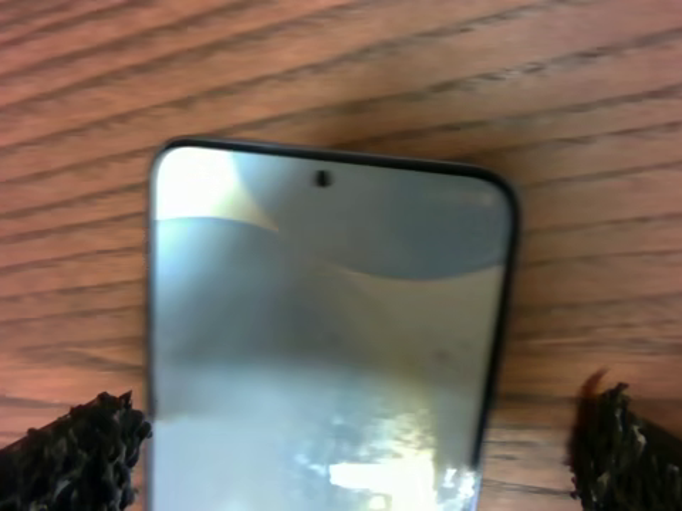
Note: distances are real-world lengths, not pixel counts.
The distance of the spot at (461, 246) from the spot at (76, 283) is about 9.3cm.
In this image, the depth of the spot at (600, 90) is roughly 8.5cm.
The estimated depth of the spot at (178, 446) from the camera is 11.1cm.
From the look of it, the spot at (384, 341) is 9.4cm from the camera.
Measured point to point, the spot at (384, 341) and the spot at (26, 105) are 9.9cm apart.
Checking the spot at (461, 246) against the spot at (26, 105), the farther from the camera turns out to be the spot at (26, 105).
The segment joining the spot at (674, 327) and the spot at (178, 446) has a length of 11.2cm.
